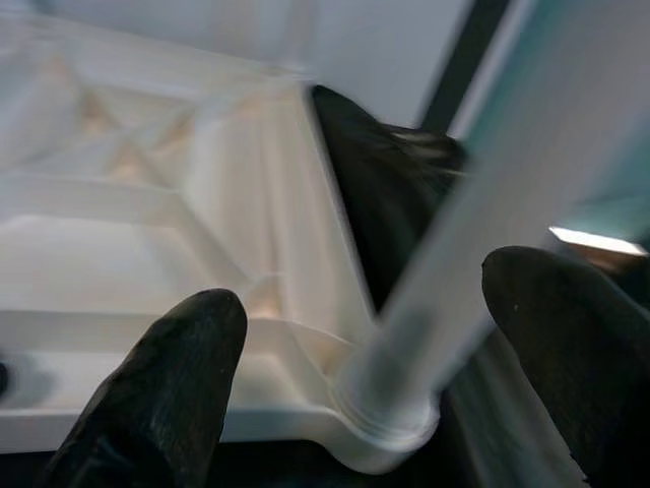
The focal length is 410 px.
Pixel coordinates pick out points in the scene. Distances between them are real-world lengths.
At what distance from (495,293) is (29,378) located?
212 millimetres

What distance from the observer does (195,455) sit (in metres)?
0.067

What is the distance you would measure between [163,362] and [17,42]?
0.501m

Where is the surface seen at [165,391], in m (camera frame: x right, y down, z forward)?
(-0.025, 0.024, 0.064)

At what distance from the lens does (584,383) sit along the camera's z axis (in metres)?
0.069

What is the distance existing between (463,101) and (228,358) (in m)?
0.640

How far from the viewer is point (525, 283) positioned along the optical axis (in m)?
0.086

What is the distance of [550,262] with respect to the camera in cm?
8.2

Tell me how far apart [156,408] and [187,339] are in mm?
15

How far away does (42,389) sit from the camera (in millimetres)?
192

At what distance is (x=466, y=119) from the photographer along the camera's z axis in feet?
2.139

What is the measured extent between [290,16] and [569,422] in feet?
1.820

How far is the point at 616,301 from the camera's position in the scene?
0.069 meters

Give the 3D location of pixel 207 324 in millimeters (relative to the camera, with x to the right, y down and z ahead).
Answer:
(-23, 17, 81)

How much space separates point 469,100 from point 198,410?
661 millimetres

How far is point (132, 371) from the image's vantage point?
2.60 inches

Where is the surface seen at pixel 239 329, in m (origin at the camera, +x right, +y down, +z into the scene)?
(-0.020, 0.022, 0.096)

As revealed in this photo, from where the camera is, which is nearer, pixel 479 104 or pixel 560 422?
pixel 560 422

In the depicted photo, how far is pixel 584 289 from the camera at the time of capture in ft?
0.242

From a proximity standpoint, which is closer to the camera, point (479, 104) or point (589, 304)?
point (589, 304)
